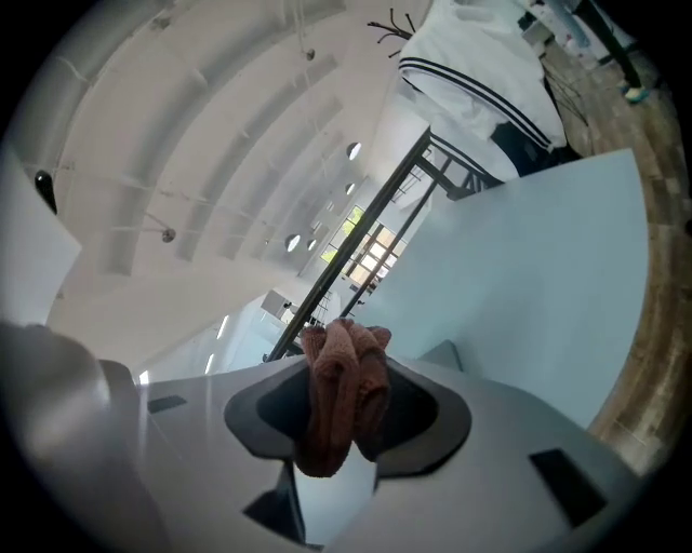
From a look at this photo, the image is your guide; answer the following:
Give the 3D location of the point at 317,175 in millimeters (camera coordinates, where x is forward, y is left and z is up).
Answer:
(4998, 1046, 3409)

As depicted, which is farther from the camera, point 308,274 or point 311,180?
point 308,274

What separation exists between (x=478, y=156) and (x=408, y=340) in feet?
1.715

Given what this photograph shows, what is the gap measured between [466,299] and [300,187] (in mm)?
5527

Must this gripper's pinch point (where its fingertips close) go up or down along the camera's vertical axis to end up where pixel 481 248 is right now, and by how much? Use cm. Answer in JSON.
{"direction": "up", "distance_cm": 11.5}

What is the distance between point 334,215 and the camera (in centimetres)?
680.8

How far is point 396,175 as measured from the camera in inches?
32.72

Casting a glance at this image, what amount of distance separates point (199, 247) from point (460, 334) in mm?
4299

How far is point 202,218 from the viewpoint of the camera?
2.505 metres

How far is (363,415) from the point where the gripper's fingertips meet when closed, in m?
0.043

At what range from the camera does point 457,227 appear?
45.9 cm

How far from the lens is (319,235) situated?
22.849 ft

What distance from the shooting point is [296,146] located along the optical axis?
345.5 cm

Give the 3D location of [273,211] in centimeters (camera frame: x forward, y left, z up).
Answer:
(432.3, 218.0, 187.8)

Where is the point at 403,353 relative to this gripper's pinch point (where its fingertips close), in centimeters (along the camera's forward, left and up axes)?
(24.3, -13.7, -12.9)

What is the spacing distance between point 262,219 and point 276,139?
2.118 m

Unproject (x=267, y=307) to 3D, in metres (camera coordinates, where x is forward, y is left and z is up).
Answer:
(5.338, 2.820, -1.107)

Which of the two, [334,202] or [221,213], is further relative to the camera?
[334,202]

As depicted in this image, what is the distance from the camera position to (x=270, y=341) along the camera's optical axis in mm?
5058

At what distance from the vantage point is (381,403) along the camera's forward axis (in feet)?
0.253

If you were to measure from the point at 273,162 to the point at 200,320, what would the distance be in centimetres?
368.4

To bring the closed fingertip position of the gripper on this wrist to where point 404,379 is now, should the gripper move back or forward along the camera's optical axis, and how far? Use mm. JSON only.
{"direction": "back", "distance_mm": 33}

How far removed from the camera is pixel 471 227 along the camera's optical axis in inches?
15.21

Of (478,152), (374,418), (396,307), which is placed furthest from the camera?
(396,307)

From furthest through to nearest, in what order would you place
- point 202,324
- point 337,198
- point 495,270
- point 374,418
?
point 337,198 > point 202,324 > point 495,270 > point 374,418

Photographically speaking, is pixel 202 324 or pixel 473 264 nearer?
pixel 473 264

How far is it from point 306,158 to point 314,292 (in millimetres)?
4790
